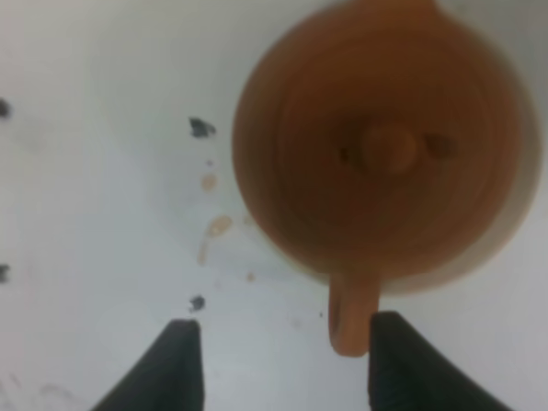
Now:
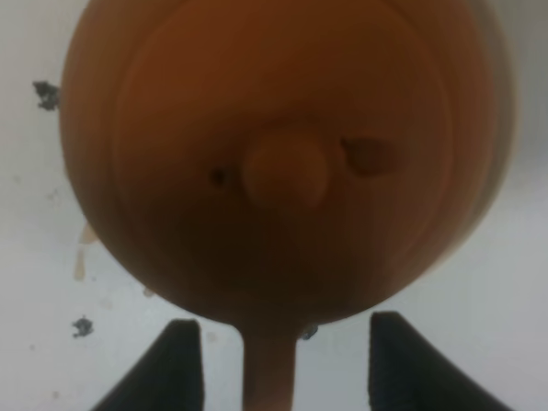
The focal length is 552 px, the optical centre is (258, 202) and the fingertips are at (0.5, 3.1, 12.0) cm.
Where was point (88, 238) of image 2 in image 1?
[212, 233]
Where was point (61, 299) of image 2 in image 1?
[184, 278]
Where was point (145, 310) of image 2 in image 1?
[247, 293]
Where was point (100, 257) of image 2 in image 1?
[218, 248]
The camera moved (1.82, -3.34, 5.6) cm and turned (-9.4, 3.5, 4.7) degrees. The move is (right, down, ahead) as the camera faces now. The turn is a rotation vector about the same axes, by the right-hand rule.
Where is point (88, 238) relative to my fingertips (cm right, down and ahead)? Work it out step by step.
In image 1: (212, 233)
Lens distortion: small
Corrected for the turn = (212, 233) rotated by (9.4, -3.5, -4.7) degrees = (177, 147)
Shift in y = 147 - 238 = -91 px
Pixels from centre = 147 - 202 = -55 px
Depth = (focal length * move down - pixels from centre * move ahead) / shift = (552 * (-3.34) - (-55) * 5.6) / (-91) = (-1843.68 - (-308)) / (-91) = -1535.68 / (-91) = 16.9 cm
Right of the camera = (x - centre x) * depth / focal length = (88 - 258) * 16.9 / 552 = -5.2 cm
Down from the camera = (y - centre y) * depth / focal length = (238 - 202) * 16.9 / 552 = 1.1 cm
From the fingertips = (right, down, depth) - fingertips = (-5.2, 1.1, 16.9) - (0.5, 3.1, 12.0) = (-5.7, -2.0, 4.9) cm
Between the fingers? no
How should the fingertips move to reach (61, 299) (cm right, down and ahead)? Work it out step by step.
In image 1: (184, 278)
Lens distortion: small
Corrected for the turn = (184, 278) rotated by (9.4, -3.5, -4.7) degrees = (153, 195)
Shift in y = 195 - 299 = -104 px
Pixels from centre = 195 - 202 = -7 px
Depth = (focal length * move down - pixels from centre * move ahead) / shift = (552 * (-3.34) - (-7) * 5.6) / (-104) = (-1843.68 - (-39.2)) / (-104) = -1804.48 / (-104) = 17.4 cm
Right of the camera = (x - centre x) * depth / focal length = (61 - 258) * 17.4 / 552 = -6.2 cm
Down from the camera = (y - centre y) * depth / focal length = (299 - 202) * 17.4 / 552 = 3.1 cm
From the fingertips = (right, down, depth) - fingertips = (-6.2, 3.1, 17.4) - (0.5, 3.1, 12.0) = (-6.7, 0.0, 5.4) cm
Between the fingers? no
